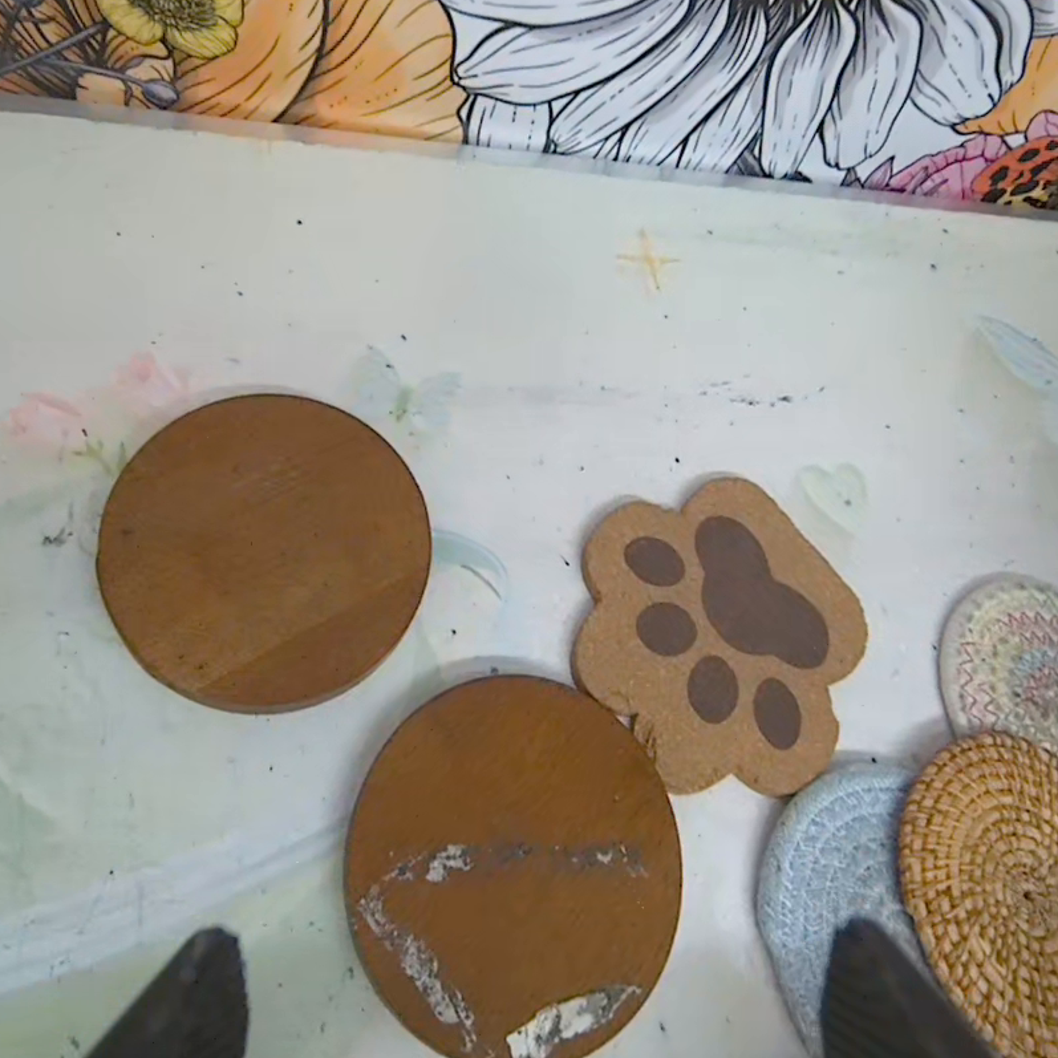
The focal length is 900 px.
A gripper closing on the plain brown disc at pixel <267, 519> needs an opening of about 108 millimeters.
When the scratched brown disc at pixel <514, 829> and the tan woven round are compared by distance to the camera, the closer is the scratched brown disc.
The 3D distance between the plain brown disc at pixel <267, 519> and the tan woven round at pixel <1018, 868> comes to 298 millimeters.
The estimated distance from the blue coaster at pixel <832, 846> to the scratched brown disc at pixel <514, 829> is 119 millimeters.
